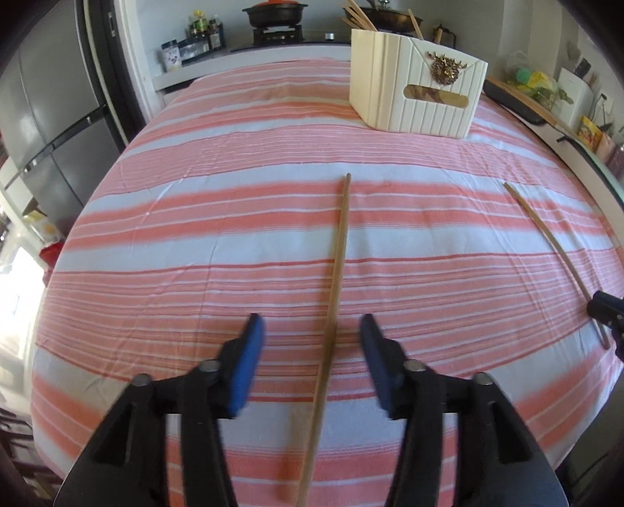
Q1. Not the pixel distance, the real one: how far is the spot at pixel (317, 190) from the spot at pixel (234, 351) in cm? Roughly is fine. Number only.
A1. 14

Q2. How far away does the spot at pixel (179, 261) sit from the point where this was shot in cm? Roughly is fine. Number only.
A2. 15

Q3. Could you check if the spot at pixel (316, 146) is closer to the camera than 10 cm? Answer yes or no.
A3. no

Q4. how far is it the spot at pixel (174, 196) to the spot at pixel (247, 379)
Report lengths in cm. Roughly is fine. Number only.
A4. 18

